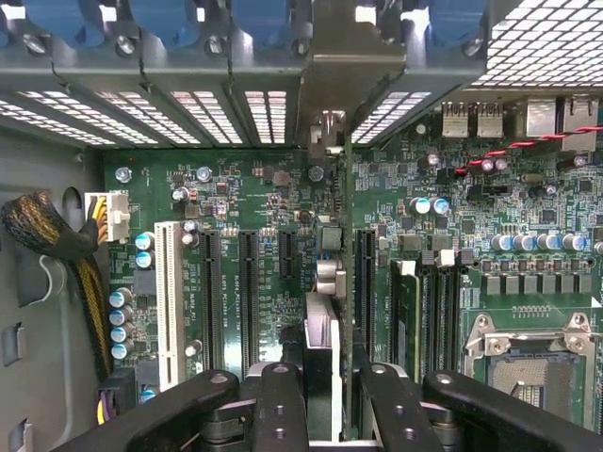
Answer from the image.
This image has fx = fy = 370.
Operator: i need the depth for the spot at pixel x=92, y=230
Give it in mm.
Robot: roughly 152 mm
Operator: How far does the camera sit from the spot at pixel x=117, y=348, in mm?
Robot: roughly 189 mm
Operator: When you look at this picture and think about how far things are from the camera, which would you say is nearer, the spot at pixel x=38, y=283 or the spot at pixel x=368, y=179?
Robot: the spot at pixel x=38, y=283
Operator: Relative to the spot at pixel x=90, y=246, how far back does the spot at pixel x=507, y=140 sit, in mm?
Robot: roughly 40 mm
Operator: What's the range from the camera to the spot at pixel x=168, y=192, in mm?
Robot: roughly 193 mm
